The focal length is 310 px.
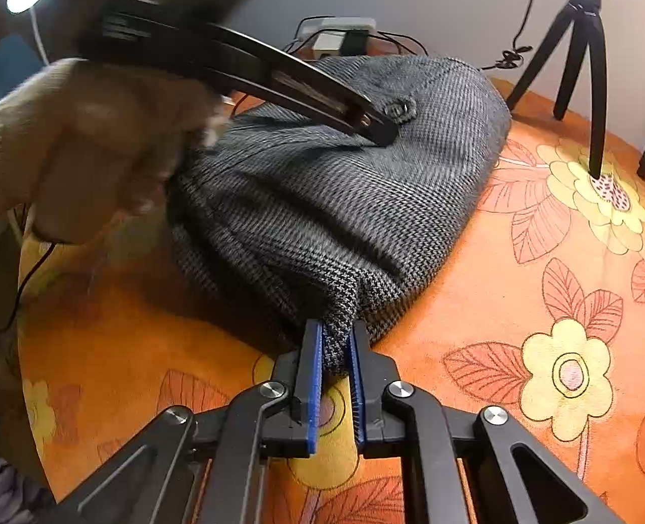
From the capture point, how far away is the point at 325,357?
119 millimetres

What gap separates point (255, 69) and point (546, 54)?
292mm

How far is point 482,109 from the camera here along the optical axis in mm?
178

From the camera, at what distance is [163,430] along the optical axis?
0.196 feet

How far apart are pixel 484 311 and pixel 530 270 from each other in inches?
1.80

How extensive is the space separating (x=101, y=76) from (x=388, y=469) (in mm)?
183

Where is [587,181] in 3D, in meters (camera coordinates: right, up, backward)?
(0.243, 0.071, -0.198)

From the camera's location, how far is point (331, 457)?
0.369 ft

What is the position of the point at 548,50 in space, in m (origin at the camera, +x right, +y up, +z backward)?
(0.216, 0.202, -0.184)

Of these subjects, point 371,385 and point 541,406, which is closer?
point 371,385

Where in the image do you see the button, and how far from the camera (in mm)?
(401, 110), 185 mm

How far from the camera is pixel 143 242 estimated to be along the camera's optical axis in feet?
0.683

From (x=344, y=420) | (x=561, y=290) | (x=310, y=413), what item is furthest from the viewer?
(x=561, y=290)

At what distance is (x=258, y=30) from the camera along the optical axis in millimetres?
617

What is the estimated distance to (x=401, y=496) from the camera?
9.7 cm

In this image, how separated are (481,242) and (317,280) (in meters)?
0.111

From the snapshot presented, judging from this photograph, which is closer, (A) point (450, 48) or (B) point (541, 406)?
(B) point (541, 406)

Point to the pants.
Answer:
(338, 185)

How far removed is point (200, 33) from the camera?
75 millimetres
